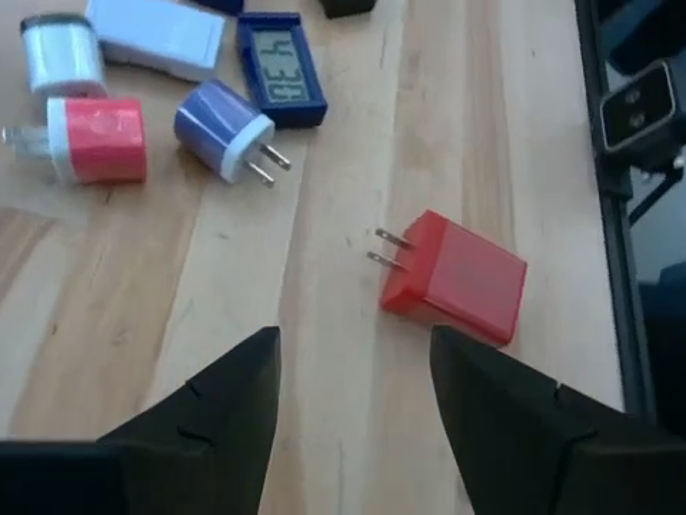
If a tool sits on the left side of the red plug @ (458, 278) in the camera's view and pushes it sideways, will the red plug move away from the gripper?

Yes.

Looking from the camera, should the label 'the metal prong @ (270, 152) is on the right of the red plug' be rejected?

Yes.

